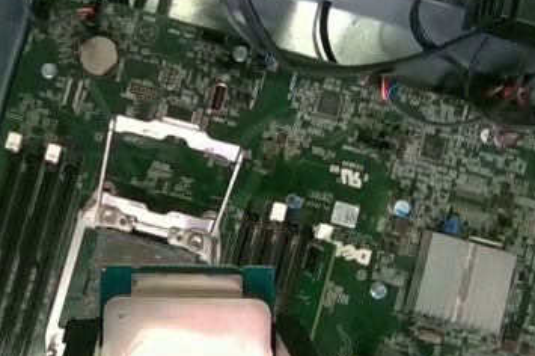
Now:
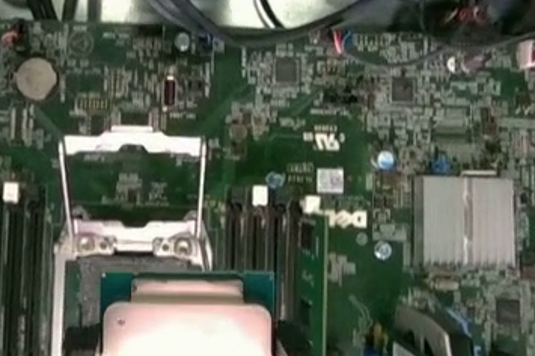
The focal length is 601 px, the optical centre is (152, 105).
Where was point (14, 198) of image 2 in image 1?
[54, 159]
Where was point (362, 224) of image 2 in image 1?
[365, 261]
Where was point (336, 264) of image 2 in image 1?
[332, 293]
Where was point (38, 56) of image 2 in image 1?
[105, 35]
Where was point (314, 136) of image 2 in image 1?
[340, 170]
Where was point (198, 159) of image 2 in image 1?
[231, 164]
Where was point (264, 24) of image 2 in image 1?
[318, 56]
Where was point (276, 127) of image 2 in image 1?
[307, 153]
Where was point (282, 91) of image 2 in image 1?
[321, 121]
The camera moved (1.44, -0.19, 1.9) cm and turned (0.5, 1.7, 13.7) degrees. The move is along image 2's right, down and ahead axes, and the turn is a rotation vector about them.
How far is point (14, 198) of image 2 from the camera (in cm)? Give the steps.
Same point in image 1: (54, 159)
Lens distortion: small
Without the rotation = (54, 159) rotated by (-0.5, -1.7, -13.7) degrees = (52, 188)
Disparity in x = 52 - 14 = 38 px
Pixels from centre = 52 - 152 = -100 px
Depth = (focal length × move right - pixels from centre × move ahead) / disparity = (601 × 1.44 - (-100) × 1.9) / 38 = (865.44 - (-190)) / 38 = 1055.44 / 38 = 27.8 cm
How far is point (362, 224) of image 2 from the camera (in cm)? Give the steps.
Same point in image 1: (365, 261)
Lens distortion: small
Without the rotation = (365, 261) rotated by (-0.5, -1.7, -13.7) degrees = (377, 212)
Disparity in x = 377 - 362 = 15 px
Pixels from centre = 377 - 152 = 225 px
Depth = (focal length × move right - pixels from centre × move ahead) / disparity = (601 × 1.44 - 225 × 1.9) / 15 = (865.44 - 427.5) / 15 = 437.94 / 15 = 29.2 cm
